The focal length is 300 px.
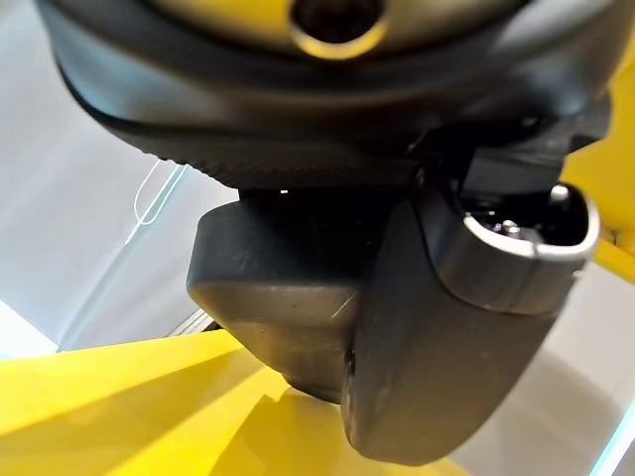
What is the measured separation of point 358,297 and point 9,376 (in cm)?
12.9

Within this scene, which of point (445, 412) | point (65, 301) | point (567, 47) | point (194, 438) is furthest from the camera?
point (65, 301)

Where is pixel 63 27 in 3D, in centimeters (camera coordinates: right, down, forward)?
(-3.9, -3.3, 4.2)

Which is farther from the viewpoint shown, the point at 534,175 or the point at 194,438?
the point at 194,438

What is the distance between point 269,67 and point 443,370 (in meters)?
0.066

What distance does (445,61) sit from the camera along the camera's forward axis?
0.143ft

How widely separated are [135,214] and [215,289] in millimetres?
894

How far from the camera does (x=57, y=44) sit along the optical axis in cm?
4.5

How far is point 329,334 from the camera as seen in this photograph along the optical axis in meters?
0.087

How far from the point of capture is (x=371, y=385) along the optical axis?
0.245 ft

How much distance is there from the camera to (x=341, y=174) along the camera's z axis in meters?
0.066

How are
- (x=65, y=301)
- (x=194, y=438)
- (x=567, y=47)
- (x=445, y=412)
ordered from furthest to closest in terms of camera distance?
(x=65, y=301) > (x=194, y=438) > (x=445, y=412) > (x=567, y=47)

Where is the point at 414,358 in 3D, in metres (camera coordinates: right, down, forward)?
(0.018, 0.023, 0.064)

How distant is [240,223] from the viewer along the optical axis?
87 millimetres

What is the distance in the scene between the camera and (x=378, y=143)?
5.3 cm

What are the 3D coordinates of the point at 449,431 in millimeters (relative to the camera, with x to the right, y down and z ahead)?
(31, 47, 78)

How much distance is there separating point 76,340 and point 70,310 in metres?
0.086

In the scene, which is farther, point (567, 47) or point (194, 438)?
point (194, 438)

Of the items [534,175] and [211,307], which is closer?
[534,175]

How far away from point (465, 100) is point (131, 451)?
0.139m

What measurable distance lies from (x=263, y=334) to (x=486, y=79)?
3.34 inches

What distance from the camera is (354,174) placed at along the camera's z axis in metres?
0.066

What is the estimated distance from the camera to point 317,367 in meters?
0.117
